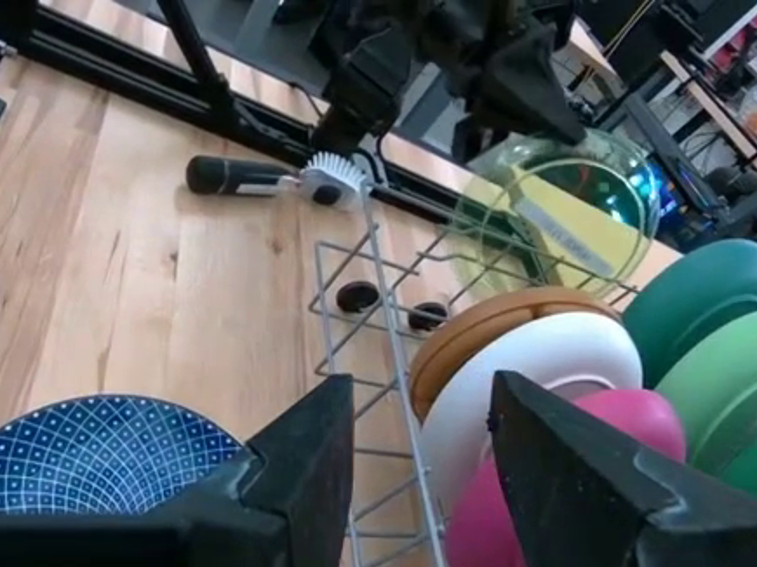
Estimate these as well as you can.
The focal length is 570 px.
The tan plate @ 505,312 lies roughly 30.8 cm from the fingertips.
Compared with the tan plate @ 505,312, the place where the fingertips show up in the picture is lower.
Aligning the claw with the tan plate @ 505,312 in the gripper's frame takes 8.6 cm right and 8.8 cm down.
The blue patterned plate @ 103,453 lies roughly 32.1 cm from the fingertips.
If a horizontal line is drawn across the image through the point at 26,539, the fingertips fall above it.
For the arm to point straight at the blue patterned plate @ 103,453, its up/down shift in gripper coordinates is 15.8 cm down.
